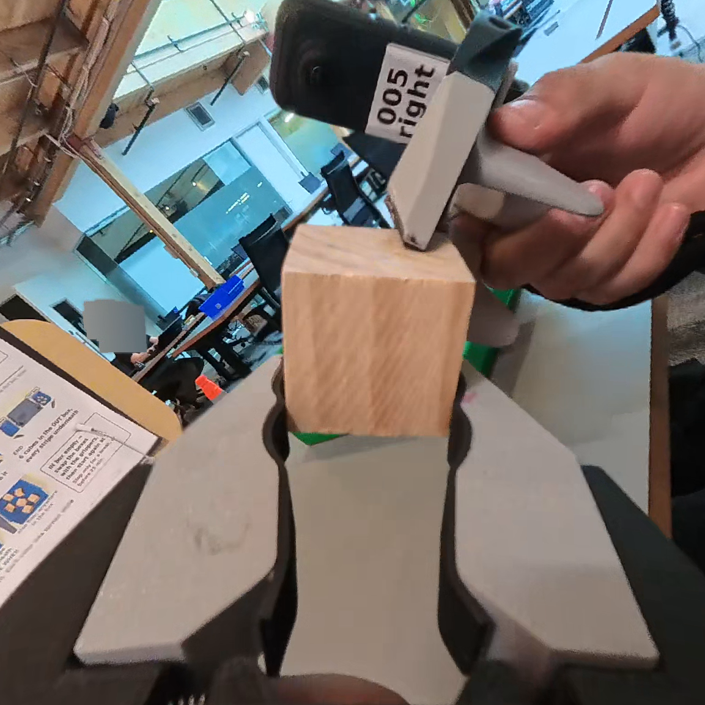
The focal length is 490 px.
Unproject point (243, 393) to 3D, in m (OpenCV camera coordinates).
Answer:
(-0.024, 0.011, 0.113)

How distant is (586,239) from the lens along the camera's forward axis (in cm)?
19.3

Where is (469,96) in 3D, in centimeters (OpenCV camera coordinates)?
(3.3, -6.9, 14.5)

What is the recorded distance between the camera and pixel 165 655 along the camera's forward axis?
59 millimetres

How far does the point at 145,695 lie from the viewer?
54mm

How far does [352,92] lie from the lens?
0.24m

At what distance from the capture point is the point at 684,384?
37.95 inches

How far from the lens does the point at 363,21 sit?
22.6 cm

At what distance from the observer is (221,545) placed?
0.243 ft

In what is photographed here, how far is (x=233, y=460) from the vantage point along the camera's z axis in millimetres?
92

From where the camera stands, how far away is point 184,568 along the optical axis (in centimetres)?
7.0

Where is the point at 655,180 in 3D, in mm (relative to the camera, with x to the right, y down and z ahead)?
(114, -62, 188)
